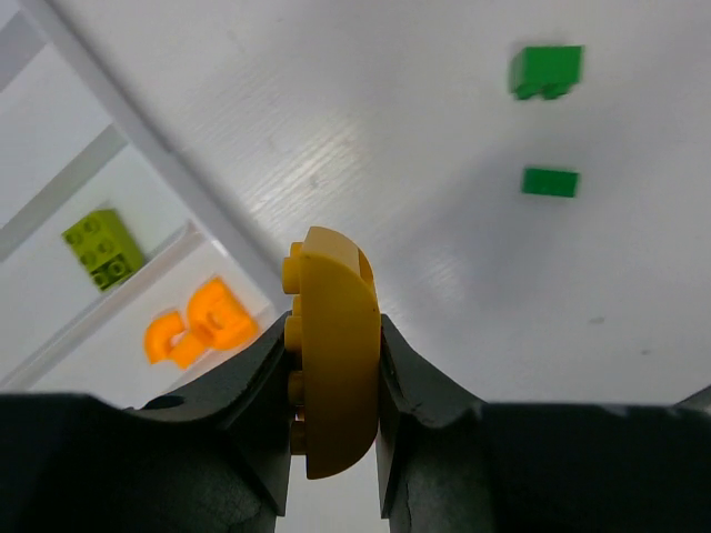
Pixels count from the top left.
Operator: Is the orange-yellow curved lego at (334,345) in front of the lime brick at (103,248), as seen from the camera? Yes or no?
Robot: Yes
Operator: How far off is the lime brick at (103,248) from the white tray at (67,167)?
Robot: 6.7 centimetres
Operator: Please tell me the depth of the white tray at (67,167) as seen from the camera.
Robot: 29.9 centimetres
